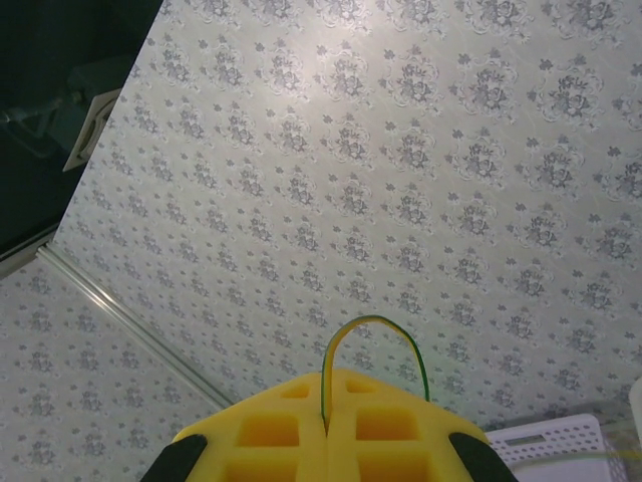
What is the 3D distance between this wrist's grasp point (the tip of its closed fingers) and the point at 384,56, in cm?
46.8

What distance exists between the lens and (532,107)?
0.45 metres

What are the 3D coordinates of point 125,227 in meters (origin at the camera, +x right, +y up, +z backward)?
(-0.401, 0.029, -0.795)

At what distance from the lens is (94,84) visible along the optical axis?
2.69 m

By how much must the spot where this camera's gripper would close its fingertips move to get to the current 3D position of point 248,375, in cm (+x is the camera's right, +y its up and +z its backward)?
(-17.7, -28.2, -83.6)

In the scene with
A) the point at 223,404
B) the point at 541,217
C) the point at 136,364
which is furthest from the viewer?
the point at 223,404

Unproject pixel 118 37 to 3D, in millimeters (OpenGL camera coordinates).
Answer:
(-1283, 1284, -2444)

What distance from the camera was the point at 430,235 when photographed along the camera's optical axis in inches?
22.82

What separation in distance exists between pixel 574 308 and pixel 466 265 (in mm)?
164

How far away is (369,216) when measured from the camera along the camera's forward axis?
598mm

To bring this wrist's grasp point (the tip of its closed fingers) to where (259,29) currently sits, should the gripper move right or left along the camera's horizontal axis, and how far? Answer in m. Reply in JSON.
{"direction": "left", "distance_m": 0.083}

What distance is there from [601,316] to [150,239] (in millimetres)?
792

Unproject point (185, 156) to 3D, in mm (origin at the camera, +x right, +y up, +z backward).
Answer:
(-229, 143, -653)

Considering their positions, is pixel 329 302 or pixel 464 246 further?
pixel 329 302

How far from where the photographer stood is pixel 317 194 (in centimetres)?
60.8

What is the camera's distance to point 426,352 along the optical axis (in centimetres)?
70.5

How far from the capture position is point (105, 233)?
32.58 inches

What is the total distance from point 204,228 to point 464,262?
1.501 ft

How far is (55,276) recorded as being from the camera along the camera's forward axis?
900 millimetres

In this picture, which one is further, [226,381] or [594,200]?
[226,381]

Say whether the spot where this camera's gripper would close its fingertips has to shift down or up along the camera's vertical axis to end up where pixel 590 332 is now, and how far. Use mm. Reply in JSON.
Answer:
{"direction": "down", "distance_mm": 101}

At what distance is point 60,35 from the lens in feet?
8.30

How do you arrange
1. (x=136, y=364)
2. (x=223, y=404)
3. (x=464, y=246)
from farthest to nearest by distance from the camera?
(x=223, y=404), (x=136, y=364), (x=464, y=246)

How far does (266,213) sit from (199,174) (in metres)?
0.13

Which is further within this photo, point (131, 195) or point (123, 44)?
point (123, 44)

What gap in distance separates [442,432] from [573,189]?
1.705ft

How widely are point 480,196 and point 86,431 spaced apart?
86.9 centimetres
